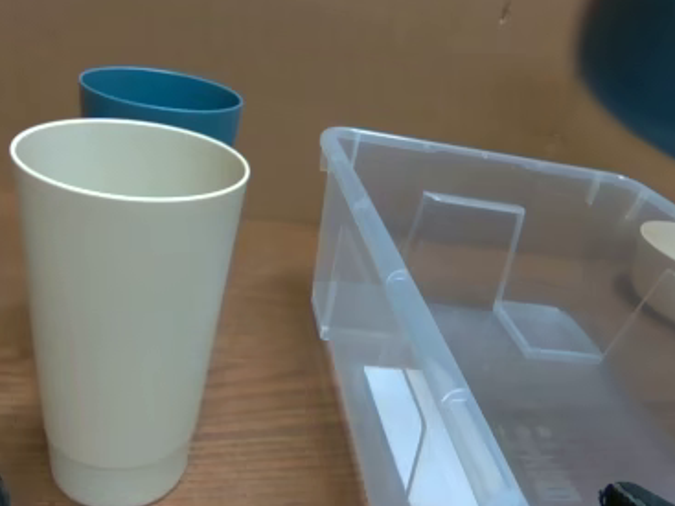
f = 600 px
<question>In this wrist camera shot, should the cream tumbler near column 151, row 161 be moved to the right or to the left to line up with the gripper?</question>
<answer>right</answer>
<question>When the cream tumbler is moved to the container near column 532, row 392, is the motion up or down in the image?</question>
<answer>down</answer>
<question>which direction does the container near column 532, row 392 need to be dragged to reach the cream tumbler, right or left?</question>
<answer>left</answer>
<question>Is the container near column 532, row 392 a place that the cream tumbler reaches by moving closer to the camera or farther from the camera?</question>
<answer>farther</answer>
